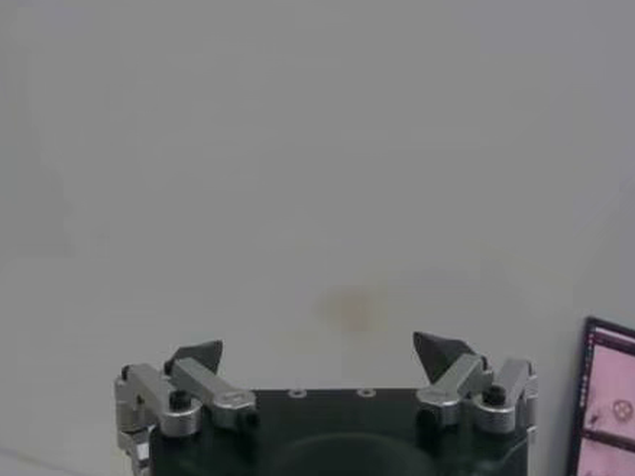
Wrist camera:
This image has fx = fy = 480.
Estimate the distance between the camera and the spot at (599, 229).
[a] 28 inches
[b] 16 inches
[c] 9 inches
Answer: [a]
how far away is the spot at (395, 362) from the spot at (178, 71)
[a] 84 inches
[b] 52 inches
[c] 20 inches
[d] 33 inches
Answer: [c]
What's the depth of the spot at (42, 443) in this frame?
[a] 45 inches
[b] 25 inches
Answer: [b]
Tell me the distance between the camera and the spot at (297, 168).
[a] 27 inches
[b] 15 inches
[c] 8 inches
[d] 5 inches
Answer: [a]
